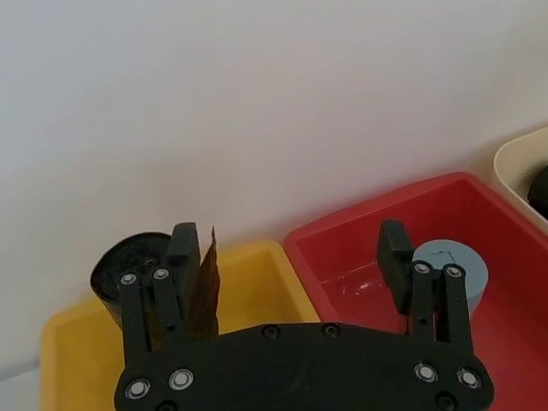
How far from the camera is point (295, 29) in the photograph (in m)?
0.270

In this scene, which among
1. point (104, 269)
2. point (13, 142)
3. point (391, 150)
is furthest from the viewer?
point (391, 150)

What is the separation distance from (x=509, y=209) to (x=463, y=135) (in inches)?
3.35

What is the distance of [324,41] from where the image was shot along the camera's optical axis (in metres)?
0.284

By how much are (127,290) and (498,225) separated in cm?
33.1

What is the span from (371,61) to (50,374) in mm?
312

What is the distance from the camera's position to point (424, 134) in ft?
1.234

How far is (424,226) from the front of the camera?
1.320 ft

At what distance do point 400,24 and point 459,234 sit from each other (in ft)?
0.711

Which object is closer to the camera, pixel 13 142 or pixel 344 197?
pixel 13 142

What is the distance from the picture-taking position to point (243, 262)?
342mm

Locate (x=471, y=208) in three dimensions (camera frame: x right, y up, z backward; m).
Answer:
(0.183, -0.002, -0.388)

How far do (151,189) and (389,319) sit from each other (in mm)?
223

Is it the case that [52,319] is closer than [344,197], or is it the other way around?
[52,319]

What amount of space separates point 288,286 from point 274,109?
0.129 m

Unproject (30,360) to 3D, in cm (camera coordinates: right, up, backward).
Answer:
(-19.7, -12.5, -34.9)

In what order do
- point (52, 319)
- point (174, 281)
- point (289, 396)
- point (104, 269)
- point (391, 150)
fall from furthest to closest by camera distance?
point (391, 150) → point (52, 319) → point (104, 269) → point (174, 281) → point (289, 396)

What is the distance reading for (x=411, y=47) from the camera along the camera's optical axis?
1.031ft

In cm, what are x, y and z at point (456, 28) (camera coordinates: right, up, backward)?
(14.1, 13.7, -32.0)

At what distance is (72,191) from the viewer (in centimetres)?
27.3

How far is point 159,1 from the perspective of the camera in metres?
0.229

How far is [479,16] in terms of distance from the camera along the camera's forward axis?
0.322 m

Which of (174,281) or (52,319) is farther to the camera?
(52,319)
